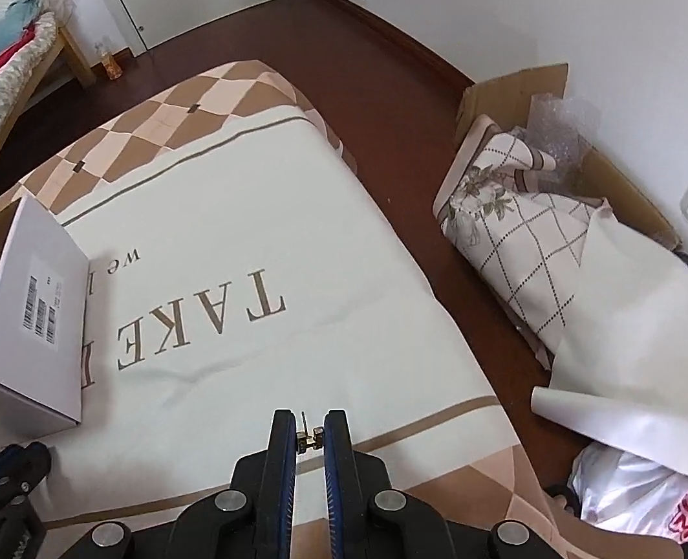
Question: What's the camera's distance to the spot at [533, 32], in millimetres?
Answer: Around 595 millimetres.

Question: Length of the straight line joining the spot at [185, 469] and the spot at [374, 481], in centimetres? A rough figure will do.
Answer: Around 11 centimetres.

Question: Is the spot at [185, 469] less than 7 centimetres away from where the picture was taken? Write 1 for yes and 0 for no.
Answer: 0

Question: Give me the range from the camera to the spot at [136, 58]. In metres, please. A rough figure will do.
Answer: Around 1.63 metres.

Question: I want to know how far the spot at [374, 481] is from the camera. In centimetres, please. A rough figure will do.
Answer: Around 8 centimetres.

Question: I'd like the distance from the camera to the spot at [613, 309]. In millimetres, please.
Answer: Around 407 millimetres.

